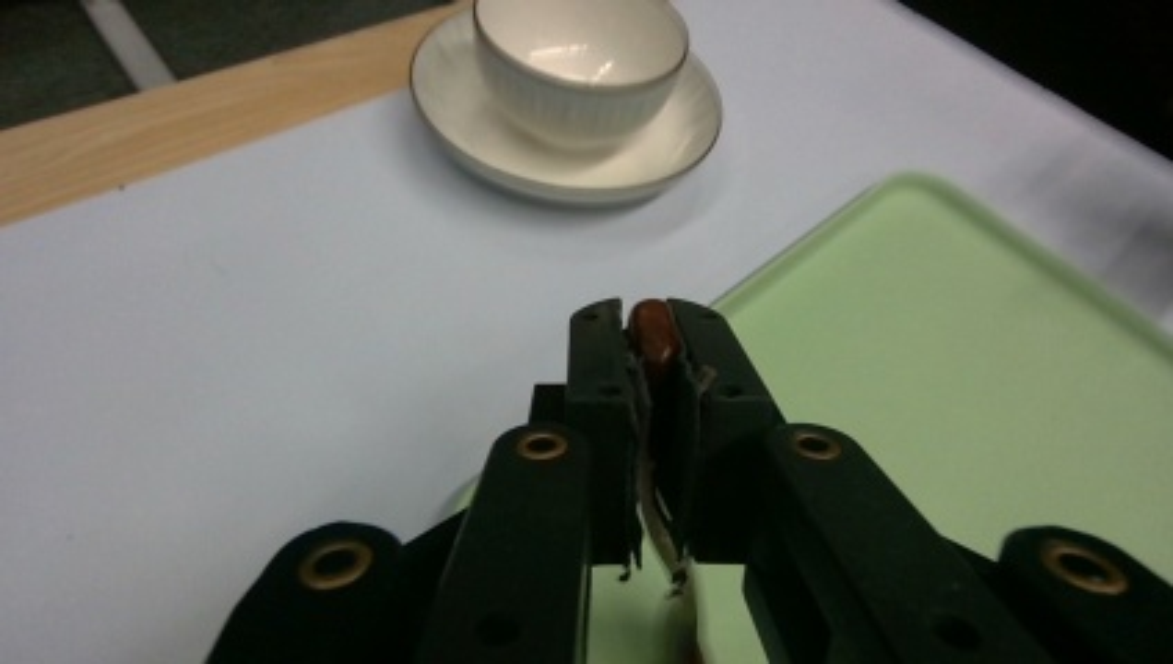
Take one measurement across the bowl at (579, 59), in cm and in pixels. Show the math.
Actual size ≈ 9.8 cm
Opposite edges: (482, 74), (679, 74)
Size in pixels = 679 - 482 = 197 px
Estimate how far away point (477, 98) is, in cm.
35.4
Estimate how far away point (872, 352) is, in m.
0.314
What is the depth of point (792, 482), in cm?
6.8
